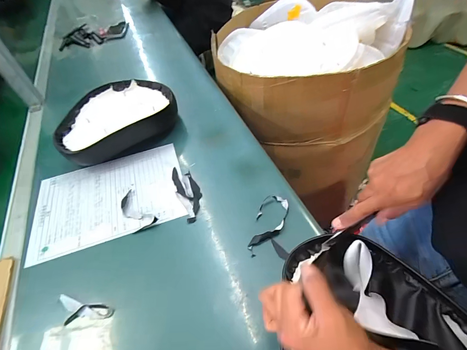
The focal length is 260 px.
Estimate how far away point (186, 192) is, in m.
0.519
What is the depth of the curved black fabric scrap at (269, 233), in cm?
45.1
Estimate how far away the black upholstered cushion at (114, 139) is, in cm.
64.0
